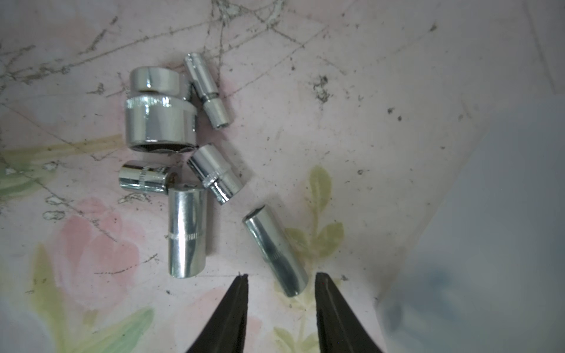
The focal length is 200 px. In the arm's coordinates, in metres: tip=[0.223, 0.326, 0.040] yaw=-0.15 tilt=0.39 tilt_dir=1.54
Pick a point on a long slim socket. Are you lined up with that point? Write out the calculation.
Long slim socket: pixel (274, 251)
Going straight down, the gripper lands at: (282, 271)
Gap right in the image ≈ -0.004 m
Gap up in the image ≈ 0.011 m
Image right, in the arm's axes = (cos(yaw), sin(yaw)) = (cos(-0.15), sin(-0.15)) = (0.989, -0.149)
Image up, in the arm's axes = (-sin(yaw), cos(yaw)) = (0.149, 0.989)
Move = gap right × image right + gap up × image up = -0.004 × (0.989, -0.149) + 0.011 × (0.149, 0.989) = (-0.002, 0.011) m
Goal = tip + move = (0.223, 0.326) + (-0.002, 0.011) = (0.221, 0.337) m
Length of the move = √((-0.002)² + 0.011²) = 0.011 m
Lined up (within 0.02 m)? 0.011 < 0.02, so yes
